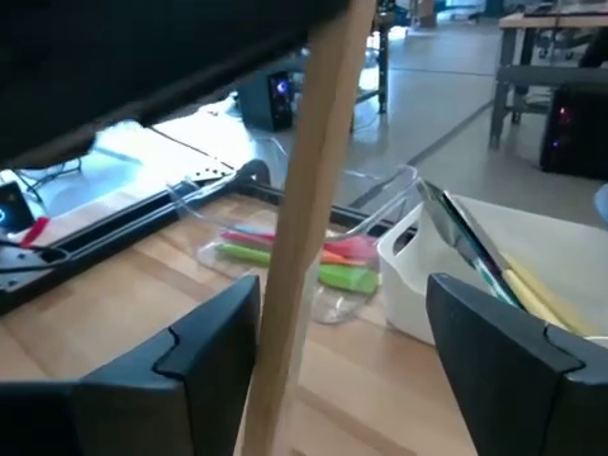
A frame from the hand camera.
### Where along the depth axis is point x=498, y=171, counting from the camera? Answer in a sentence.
The estimated depth of point x=498, y=171 from the camera is 2581 mm.

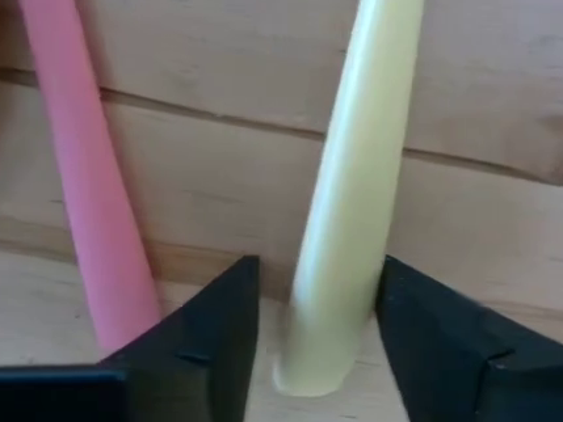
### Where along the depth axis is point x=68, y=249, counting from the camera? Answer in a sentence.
The estimated depth of point x=68, y=249 from the camera is 80 mm.

